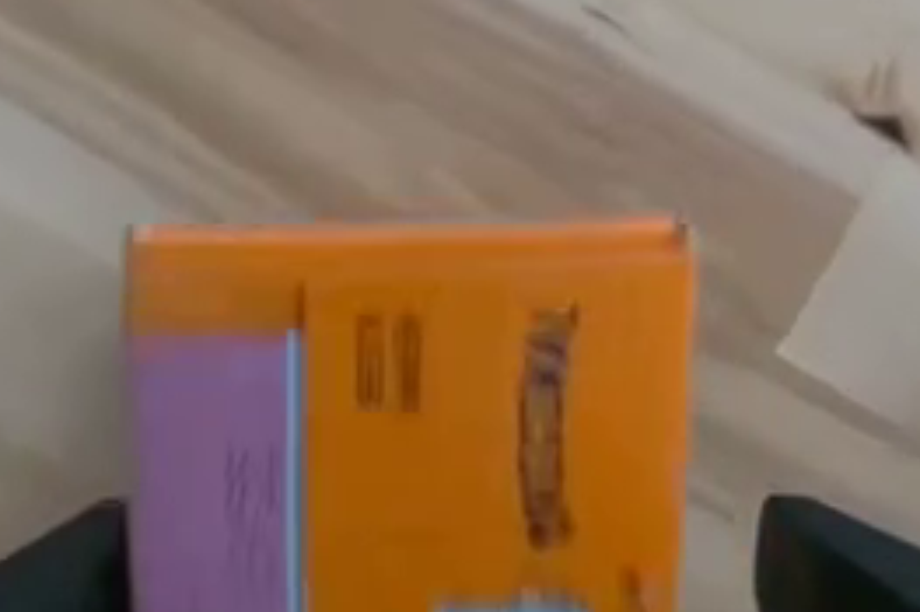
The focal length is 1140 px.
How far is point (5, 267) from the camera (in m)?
0.203
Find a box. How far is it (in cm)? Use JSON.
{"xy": [418, 382], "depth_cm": 8.6}
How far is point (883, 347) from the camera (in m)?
0.219
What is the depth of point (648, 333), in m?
0.087
